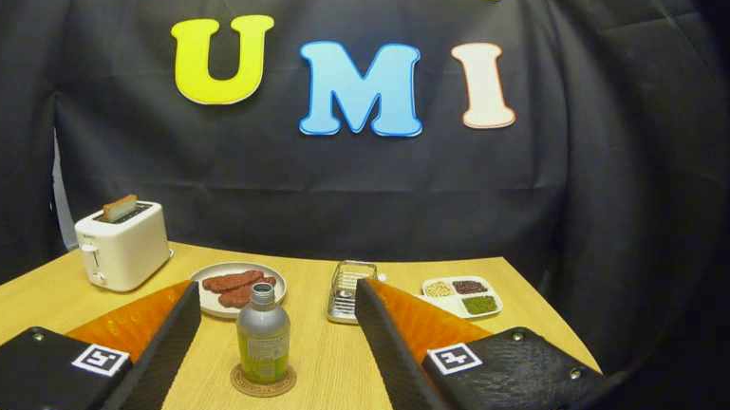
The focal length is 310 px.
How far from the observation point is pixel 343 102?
29.45 inches

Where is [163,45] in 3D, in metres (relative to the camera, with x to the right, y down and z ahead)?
(-0.597, -0.564, 0.686)

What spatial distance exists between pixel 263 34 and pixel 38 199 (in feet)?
3.491

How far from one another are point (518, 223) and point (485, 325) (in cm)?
41.7

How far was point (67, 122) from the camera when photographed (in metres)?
0.714

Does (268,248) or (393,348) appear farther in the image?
(268,248)

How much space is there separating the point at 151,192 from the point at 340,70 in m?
0.712

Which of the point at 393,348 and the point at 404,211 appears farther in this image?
the point at 404,211

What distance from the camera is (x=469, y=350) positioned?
82 millimetres

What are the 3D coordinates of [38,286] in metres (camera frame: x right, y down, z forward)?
(-0.664, 0.252, 0.367)

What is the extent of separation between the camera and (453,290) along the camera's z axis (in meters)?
0.591

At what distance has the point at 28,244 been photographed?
1.994 ft

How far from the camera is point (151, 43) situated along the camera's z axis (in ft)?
2.232

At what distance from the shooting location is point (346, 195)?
0.801 meters

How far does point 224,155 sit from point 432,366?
2.734 ft

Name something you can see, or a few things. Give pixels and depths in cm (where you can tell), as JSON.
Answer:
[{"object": "round brown coaster", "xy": [263, 382], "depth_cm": 32.0}, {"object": "ribbed glass cup", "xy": [350, 292]}, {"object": "white toaster", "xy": [124, 244], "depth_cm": 46.2}, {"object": "plate", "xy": [205, 306]}, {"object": "small bottle", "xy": [263, 334], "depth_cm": 27.6}]

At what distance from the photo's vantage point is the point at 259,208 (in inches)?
31.96
